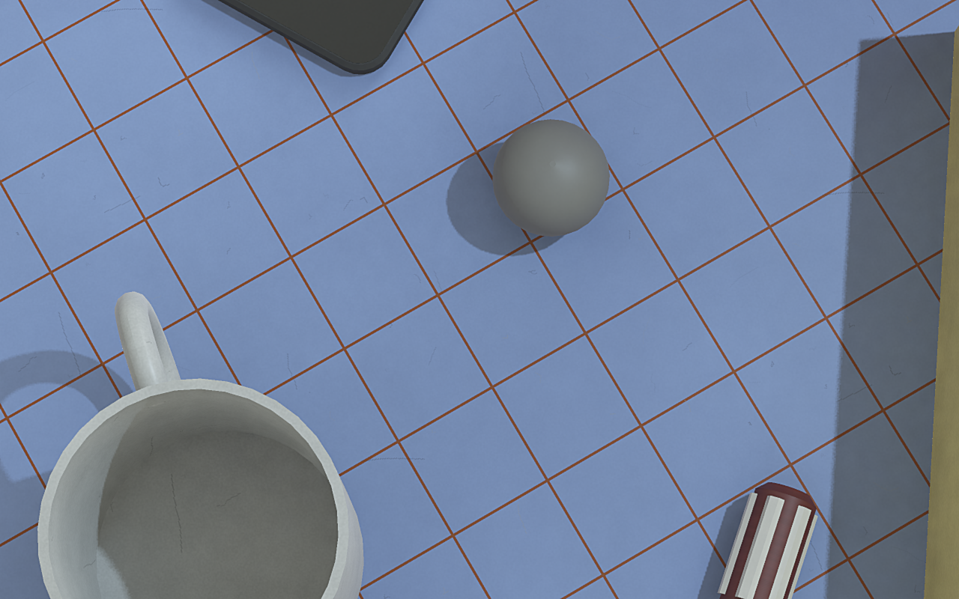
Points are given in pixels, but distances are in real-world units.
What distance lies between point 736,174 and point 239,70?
168mm

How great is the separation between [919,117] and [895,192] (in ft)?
0.088

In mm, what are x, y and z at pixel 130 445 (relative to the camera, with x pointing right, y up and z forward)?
(-107, -45, 760)

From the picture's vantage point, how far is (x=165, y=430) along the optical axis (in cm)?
76.9

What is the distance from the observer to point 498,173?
2.589 feet

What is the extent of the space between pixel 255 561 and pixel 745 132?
0.214m

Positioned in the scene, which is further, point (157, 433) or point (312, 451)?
point (157, 433)

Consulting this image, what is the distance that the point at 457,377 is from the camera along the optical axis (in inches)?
31.67

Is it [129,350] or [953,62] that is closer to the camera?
[129,350]

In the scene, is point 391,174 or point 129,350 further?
point 391,174

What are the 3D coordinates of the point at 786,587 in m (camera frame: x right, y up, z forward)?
(0.096, -0.090, 0.773)

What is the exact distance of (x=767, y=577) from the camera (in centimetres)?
77.2

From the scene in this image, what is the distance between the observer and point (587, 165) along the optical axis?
30.80 inches

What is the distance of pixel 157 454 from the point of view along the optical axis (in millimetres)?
796

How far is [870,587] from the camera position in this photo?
792 millimetres

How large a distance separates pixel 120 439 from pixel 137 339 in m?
0.036

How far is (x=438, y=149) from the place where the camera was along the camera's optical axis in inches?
32.23
